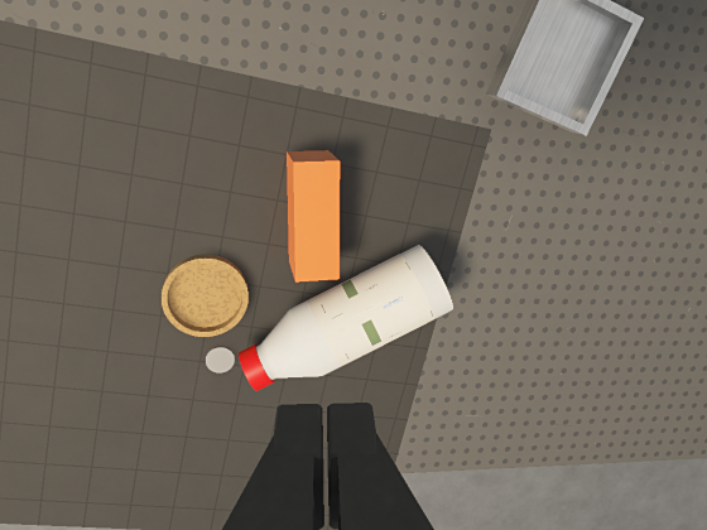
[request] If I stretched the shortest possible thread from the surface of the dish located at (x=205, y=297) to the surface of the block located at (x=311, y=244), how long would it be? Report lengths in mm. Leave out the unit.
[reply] 34
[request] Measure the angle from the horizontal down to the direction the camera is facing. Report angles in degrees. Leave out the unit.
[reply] 66
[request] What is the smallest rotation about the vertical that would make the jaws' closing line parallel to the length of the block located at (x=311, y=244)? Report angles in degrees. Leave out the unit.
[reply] 89
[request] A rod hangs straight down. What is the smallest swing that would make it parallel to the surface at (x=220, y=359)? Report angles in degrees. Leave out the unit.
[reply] 90
